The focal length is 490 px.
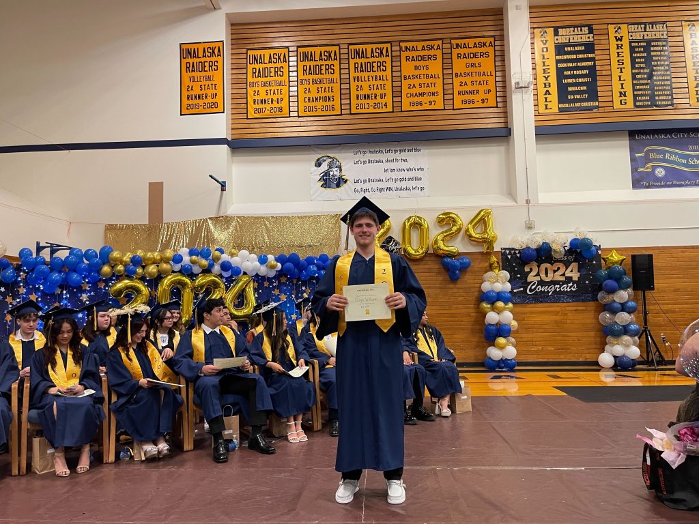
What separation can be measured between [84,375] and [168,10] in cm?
958

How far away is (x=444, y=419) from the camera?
552cm

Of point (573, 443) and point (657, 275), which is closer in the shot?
point (573, 443)

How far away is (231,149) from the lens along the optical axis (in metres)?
10.9

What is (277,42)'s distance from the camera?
11086 millimetres

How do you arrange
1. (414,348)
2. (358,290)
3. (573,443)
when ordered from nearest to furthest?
(358,290)
(573,443)
(414,348)

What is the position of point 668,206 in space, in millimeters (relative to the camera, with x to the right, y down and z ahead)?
(6550, -1142, 9992)

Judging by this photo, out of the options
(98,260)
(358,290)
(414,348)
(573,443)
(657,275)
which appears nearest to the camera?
(358,290)

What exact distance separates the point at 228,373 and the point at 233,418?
1.40 feet

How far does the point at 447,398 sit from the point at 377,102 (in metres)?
7.33

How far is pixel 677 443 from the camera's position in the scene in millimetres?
2922

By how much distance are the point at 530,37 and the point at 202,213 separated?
320 inches

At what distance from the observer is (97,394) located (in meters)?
4.16

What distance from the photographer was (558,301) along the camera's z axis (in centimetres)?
996

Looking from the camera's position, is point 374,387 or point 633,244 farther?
point 633,244

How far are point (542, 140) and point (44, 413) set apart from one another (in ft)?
34.0

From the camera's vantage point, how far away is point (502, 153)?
35.3ft

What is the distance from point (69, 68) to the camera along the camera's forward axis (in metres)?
10.9

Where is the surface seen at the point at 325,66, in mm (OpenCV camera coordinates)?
(-549, -4429, 11023)

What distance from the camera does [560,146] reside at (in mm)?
10773

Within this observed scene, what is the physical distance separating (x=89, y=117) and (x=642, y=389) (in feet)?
38.7

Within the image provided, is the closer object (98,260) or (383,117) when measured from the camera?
(98,260)

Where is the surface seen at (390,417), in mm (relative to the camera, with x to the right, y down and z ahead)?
(258, 990, 3090)
